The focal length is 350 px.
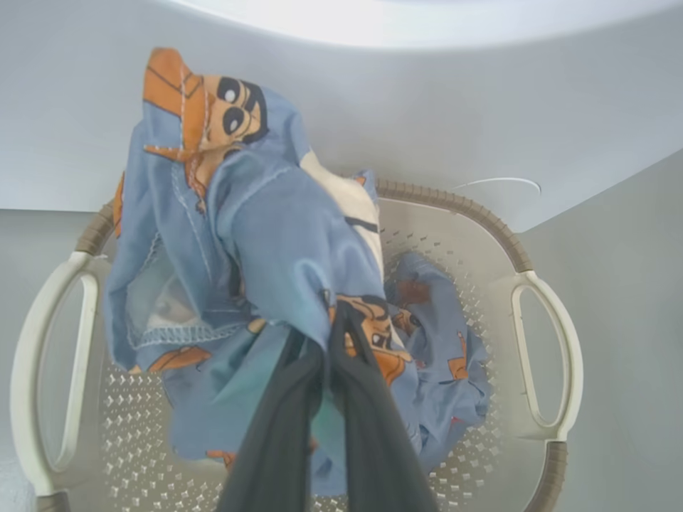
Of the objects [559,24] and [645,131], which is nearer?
[559,24]

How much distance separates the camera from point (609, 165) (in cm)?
23.3

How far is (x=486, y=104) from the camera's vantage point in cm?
17.5

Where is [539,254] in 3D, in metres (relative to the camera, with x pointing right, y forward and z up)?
(0.229, 0.406, 0.002)

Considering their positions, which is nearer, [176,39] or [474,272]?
[176,39]

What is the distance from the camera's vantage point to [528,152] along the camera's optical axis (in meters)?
0.21

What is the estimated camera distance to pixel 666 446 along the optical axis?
0.37 metres

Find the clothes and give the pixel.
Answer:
[266,241]

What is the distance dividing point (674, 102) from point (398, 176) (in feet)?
0.49

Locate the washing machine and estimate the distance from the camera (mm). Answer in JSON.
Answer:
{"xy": [522, 121], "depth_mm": 185}

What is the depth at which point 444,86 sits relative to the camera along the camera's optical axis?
16.5 centimetres

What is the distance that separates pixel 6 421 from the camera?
0.887 feet

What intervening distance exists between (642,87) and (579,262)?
0.30m

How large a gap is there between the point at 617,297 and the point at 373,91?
422 mm

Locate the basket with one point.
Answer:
(43, 355)

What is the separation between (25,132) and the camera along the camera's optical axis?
6.58 inches

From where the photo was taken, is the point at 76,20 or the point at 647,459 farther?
the point at 647,459

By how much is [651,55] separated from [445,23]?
95 mm

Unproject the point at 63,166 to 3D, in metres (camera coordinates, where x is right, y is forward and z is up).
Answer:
(-0.164, 0.198, 0.053)

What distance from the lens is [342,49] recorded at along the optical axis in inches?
5.73
